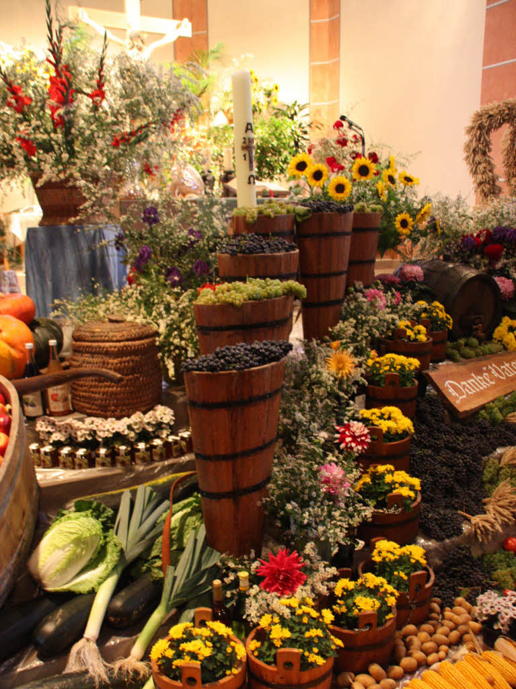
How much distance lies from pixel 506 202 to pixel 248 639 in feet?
13.9

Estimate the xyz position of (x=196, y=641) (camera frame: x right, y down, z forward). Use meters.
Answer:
(-0.17, 0.79, 1.44)

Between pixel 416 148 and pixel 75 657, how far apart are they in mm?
7661

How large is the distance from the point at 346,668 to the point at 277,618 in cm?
43

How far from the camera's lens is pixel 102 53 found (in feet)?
9.32

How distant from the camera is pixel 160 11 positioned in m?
8.91

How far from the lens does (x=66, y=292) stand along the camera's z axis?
3158 millimetres

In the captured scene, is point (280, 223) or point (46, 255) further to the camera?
point (46, 255)

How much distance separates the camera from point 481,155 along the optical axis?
499 cm

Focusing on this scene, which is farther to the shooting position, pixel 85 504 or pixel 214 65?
pixel 214 65

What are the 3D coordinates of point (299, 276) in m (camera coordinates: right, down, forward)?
(0.21, -0.35, 2.72)

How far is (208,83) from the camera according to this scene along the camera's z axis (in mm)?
8055

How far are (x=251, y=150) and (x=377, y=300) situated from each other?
41.6 inches

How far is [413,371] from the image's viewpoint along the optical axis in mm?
2754

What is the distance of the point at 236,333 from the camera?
1.99 m

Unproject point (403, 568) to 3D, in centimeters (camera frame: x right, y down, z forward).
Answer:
(54, 83, 199)

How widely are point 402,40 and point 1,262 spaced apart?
20.8 feet

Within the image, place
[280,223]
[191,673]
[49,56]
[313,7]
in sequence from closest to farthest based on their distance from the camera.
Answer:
[191,673]
[280,223]
[49,56]
[313,7]

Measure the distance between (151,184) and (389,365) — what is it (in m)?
1.89

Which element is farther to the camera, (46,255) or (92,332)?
(46,255)

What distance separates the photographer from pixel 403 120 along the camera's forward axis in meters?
7.79

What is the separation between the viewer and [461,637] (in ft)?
6.72

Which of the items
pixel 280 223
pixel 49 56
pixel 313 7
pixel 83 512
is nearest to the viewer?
pixel 83 512
